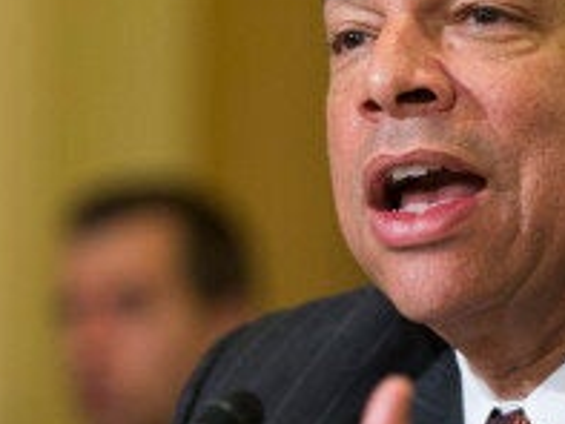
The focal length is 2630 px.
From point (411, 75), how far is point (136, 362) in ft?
8.04

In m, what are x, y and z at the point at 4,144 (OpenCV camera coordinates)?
(-0.55, -0.13, 5.21)

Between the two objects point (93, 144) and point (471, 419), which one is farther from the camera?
point (93, 144)

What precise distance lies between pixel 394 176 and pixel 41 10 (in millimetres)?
3349

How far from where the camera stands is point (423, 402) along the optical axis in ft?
7.21

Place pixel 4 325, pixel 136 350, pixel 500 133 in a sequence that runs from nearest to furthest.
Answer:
pixel 500 133
pixel 136 350
pixel 4 325

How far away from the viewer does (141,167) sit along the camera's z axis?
528cm

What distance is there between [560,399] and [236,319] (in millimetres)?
2417

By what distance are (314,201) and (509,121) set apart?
350cm

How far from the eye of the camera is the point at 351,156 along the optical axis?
6.62ft

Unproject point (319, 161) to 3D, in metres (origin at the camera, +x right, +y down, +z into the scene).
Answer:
(0.08, -0.10, 5.50)

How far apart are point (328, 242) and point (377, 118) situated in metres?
3.47

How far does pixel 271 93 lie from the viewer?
5.39 meters

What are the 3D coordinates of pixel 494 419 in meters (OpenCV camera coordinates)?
(0.17, 0.17, 2.08)

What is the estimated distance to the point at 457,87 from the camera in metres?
1.94

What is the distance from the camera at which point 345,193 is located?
2043 millimetres

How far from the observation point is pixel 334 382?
2221 mm

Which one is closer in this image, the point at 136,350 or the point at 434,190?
the point at 434,190

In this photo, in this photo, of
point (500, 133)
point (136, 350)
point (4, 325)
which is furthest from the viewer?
point (4, 325)

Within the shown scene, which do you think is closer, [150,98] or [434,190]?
[434,190]

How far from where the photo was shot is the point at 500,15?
1954 millimetres

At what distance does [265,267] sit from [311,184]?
21cm

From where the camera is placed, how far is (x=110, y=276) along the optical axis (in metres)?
4.38
